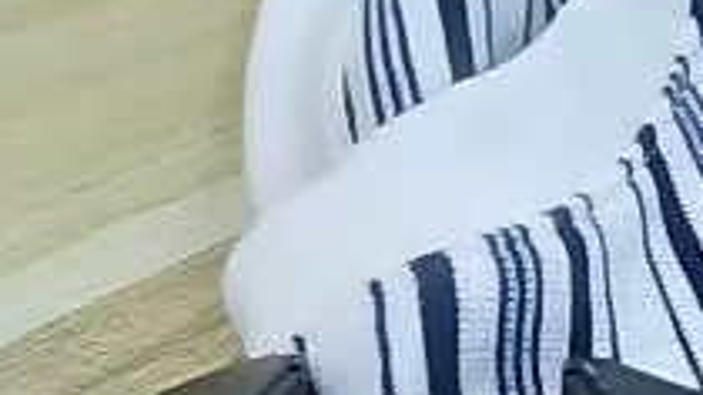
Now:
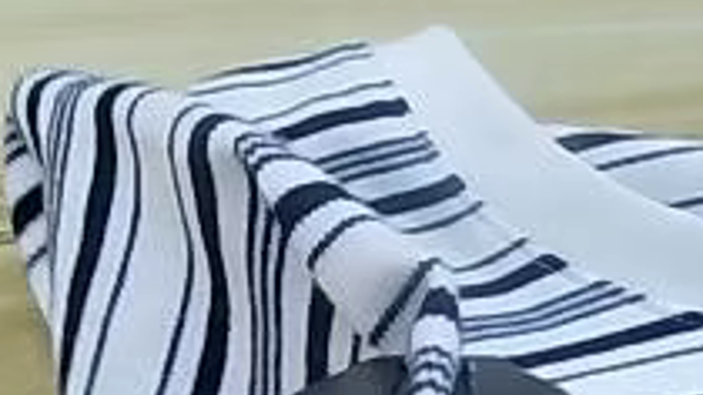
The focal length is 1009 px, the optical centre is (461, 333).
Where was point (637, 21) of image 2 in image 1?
out of view
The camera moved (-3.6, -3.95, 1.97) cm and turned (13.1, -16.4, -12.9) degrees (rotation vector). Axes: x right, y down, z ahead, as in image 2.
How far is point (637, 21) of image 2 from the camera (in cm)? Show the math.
In image 1: out of view, so can't triangulate
Estimated depth ≈ 23.8 cm
